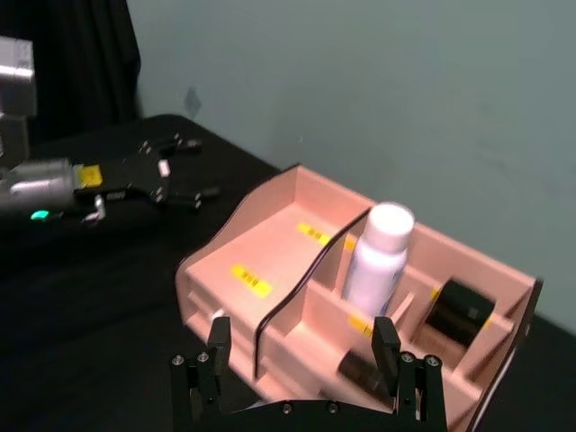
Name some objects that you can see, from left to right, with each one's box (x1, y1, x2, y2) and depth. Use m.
pink organizer box: [176, 166, 542, 431], 0.371 m
black cylindrical object: [338, 350, 391, 403], 0.306 m
white bottle: [343, 202, 415, 317], 0.278 m

